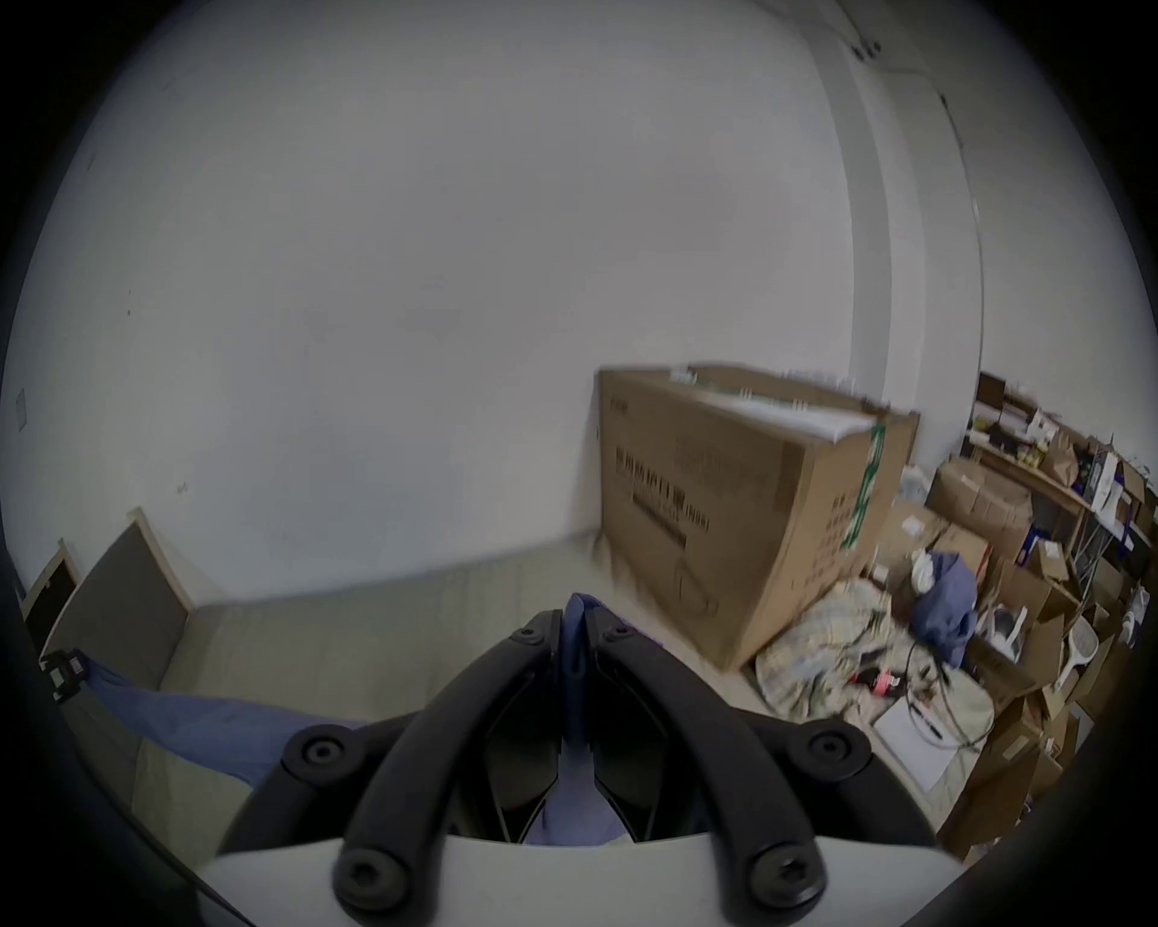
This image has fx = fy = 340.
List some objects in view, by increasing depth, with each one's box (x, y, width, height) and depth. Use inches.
patterned fabric: [755, 579, 156, 143], 18.2 in
large cardboard box: [600, 366, 319, 303], 19.3 in

